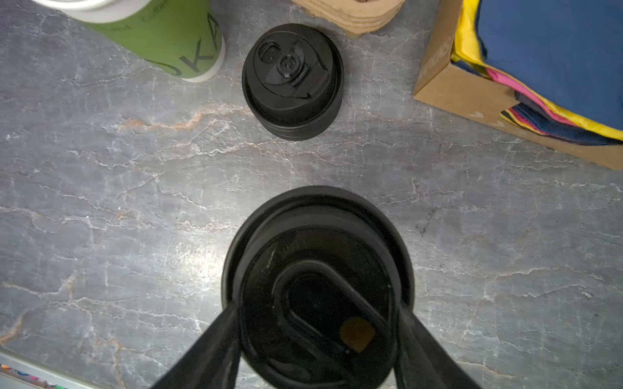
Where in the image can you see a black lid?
(316, 256)

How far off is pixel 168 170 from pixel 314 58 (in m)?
0.171

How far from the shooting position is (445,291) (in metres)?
0.212

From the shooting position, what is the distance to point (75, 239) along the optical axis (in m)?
0.219

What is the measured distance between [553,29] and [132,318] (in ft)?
1.413

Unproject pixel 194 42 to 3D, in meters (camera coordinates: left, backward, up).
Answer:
(0.092, -0.166, 0.103)

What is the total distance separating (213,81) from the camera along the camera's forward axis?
21.6 cm

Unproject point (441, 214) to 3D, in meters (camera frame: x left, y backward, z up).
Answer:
(-0.123, -0.212, -0.024)

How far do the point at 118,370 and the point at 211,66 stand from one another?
0.295 metres

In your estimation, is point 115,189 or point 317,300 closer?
point 317,300

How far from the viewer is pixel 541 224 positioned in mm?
210

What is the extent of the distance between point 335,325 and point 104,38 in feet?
1.044

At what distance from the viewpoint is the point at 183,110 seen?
0.217 metres

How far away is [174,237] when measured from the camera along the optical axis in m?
0.217

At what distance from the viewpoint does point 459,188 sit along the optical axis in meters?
0.212

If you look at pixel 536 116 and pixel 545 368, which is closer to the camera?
pixel 536 116

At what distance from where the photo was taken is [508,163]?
21.1 cm

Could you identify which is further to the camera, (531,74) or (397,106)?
(397,106)
